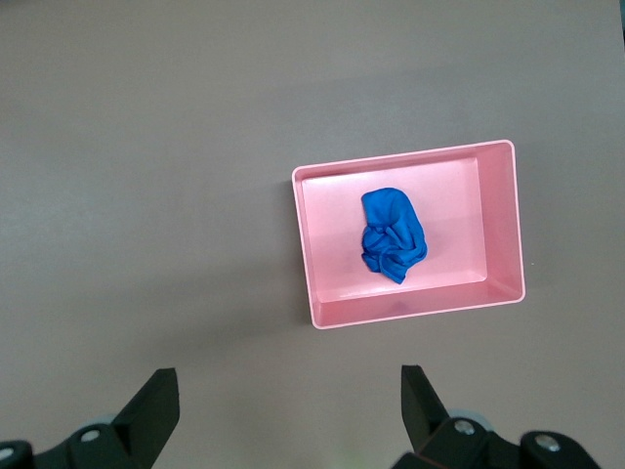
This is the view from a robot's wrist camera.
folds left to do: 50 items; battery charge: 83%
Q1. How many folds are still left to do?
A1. There are 50 items left to fold.

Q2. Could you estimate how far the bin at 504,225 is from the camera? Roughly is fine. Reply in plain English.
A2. It's roughly 58 centimeters from the lens.

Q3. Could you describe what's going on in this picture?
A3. A pink rectangular container sits on a plain grey surface, seen from above, with a crumpled piece of blue fabric inside it. Two black gripper fingers reach in from the bottom edge of the view. The rest of the surface is mostly empty.

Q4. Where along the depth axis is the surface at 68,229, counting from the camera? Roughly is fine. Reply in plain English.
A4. About 64 centimeters from the camera.

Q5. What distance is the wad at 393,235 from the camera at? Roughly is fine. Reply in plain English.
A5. The wad at 393,235 sits about 61 centimeters away.

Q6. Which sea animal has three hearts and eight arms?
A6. An octopus

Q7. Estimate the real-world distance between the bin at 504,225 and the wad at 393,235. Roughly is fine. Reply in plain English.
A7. Around 17 centimeters, point to point.

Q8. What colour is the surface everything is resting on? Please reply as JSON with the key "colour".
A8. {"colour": "grey"}

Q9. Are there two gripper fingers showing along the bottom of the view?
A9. Yes, two gripper fingers are visible there.

